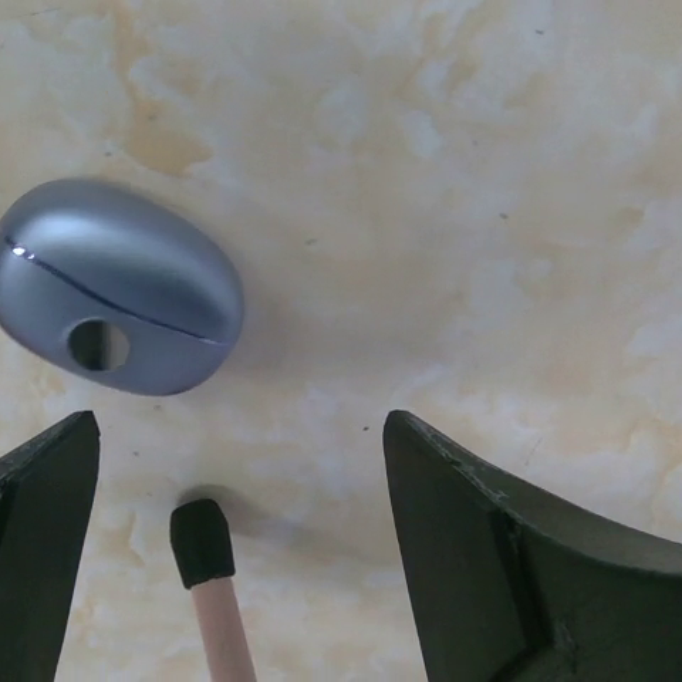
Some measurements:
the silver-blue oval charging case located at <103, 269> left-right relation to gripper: Left.
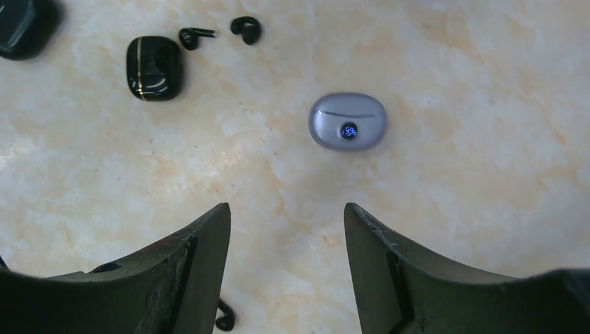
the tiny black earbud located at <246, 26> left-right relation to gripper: Left.
